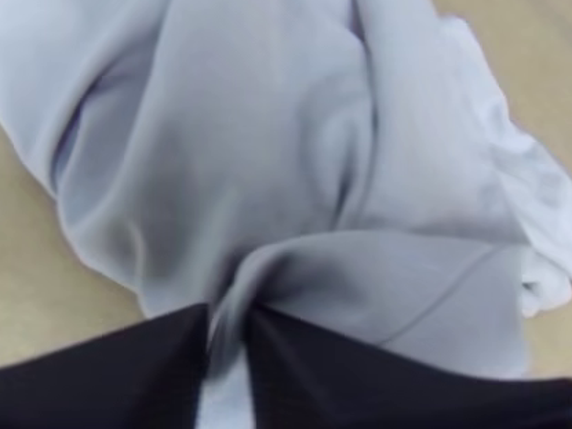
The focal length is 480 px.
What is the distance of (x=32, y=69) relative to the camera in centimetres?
14.2

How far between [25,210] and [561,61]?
388 mm

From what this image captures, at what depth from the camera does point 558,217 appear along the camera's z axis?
0.683 feet

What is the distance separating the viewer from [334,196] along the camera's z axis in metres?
0.134

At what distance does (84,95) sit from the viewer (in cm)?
13.5

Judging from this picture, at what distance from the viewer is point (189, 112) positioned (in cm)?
12.7

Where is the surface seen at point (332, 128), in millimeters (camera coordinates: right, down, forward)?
(14, -25, 137)

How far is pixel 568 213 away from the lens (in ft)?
0.695

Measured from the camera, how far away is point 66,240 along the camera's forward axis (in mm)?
145

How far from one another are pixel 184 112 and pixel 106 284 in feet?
0.202

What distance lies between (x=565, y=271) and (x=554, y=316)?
23mm

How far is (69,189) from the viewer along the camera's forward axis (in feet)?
0.429

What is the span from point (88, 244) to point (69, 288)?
0.073 feet

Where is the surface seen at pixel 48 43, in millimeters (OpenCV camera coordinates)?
(-80, -59, 142)

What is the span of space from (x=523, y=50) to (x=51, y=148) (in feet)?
1.054

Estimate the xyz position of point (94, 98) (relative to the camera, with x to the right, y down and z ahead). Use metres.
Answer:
(-0.058, -0.036, 0.135)

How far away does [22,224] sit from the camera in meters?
0.141
